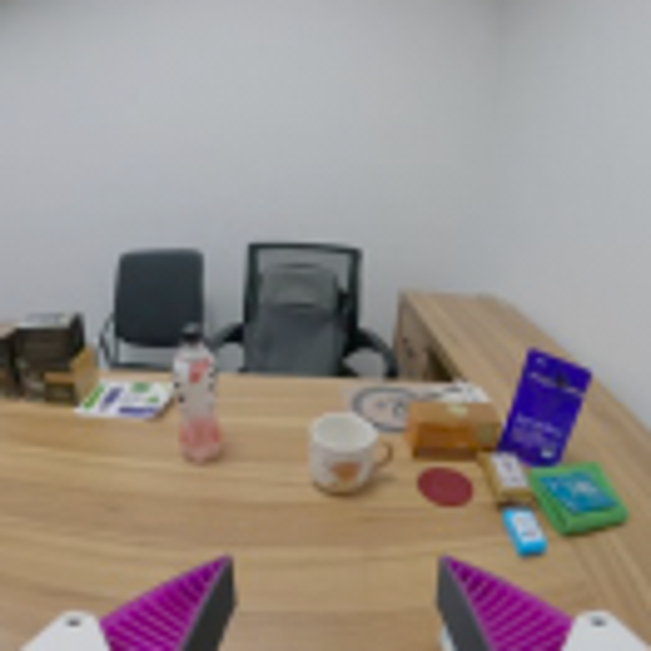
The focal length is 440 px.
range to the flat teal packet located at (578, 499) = 54.4 centimetres
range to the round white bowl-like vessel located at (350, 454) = 55.6 centimetres
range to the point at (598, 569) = 44.5 centimetres
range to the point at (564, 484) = 58.1 centimetres
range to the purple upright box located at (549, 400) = 65.7 centimetres
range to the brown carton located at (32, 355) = 70.3 centimetres
